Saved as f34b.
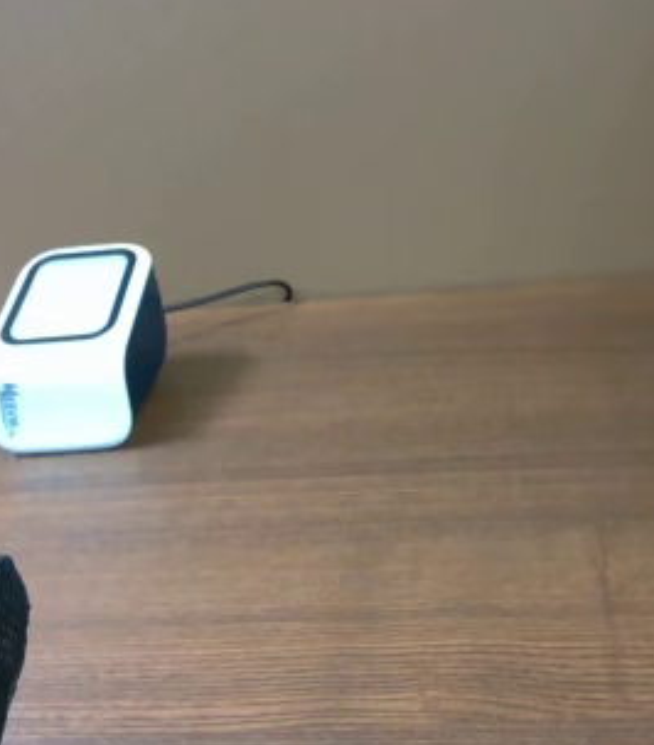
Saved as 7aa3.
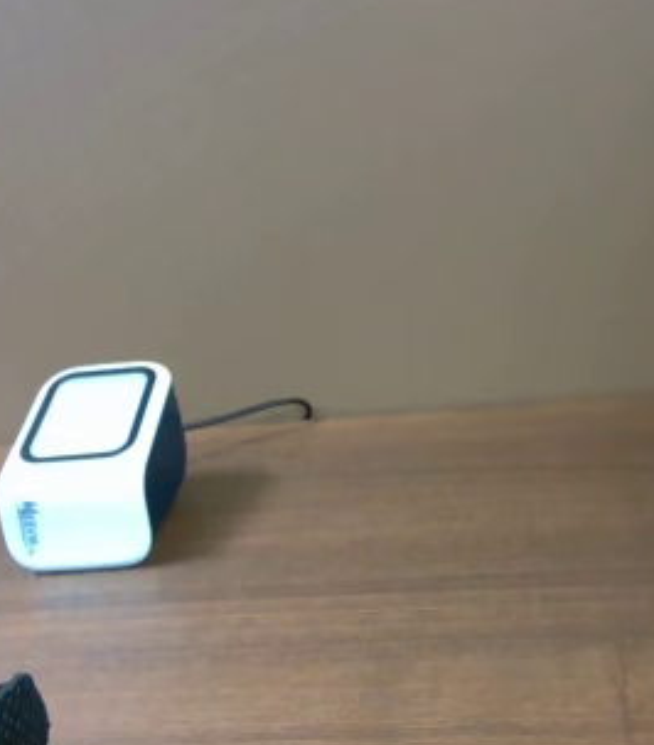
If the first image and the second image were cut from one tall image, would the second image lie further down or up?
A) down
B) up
B)
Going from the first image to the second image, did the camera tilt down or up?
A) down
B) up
B)
